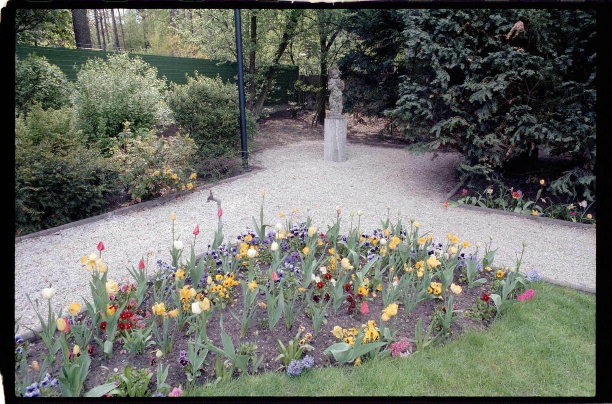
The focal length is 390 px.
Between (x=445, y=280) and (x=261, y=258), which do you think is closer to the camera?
(x=445, y=280)

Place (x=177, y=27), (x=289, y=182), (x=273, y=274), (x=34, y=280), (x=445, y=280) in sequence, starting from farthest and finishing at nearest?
(x=177, y=27) → (x=289, y=182) → (x=34, y=280) → (x=445, y=280) → (x=273, y=274)

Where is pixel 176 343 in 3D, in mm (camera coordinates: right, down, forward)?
(-760, 832, 2281)

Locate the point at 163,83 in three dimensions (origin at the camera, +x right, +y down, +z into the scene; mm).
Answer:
(-3223, -2677, 8812)

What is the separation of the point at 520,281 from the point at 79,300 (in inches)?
128

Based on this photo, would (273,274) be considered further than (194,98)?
No

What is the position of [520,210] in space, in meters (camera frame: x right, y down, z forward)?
(2.83, 0.12, 5.14)

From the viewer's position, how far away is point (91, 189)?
4.69 m

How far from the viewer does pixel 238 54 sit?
6.69 meters

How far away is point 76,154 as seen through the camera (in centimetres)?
481

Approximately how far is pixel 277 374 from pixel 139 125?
6.45 m

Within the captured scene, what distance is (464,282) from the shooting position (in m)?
3.13

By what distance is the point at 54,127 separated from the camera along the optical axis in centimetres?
490

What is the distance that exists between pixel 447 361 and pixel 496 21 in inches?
181

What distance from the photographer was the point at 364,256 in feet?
10.5

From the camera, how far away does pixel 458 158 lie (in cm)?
841

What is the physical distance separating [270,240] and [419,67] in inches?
153

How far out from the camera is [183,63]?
1133 cm

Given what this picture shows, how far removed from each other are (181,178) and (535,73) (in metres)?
4.94

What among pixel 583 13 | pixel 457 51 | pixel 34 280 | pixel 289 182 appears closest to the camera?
pixel 34 280

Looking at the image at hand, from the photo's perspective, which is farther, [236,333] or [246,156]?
[246,156]

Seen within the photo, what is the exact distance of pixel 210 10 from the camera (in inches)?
380

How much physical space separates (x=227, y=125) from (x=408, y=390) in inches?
249
